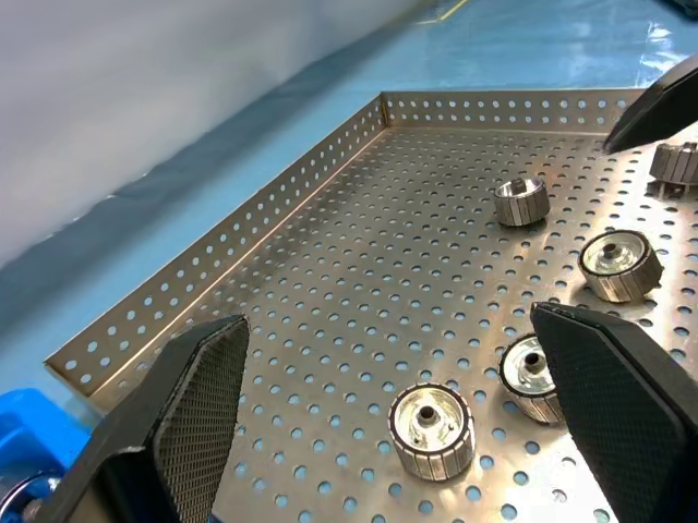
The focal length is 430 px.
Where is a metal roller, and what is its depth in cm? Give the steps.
Position in the image: (430, 418)
Edges: (431, 384), (431, 479)
Size in pixels = 479 - 384 = 95 px
Real size ≈ 4.0 cm
Depth = focal length × real size / size in pixels = 430 × 4.0 / 95 = 18.1 cm
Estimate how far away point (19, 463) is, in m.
0.202
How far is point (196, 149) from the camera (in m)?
0.545
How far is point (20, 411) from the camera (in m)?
0.198
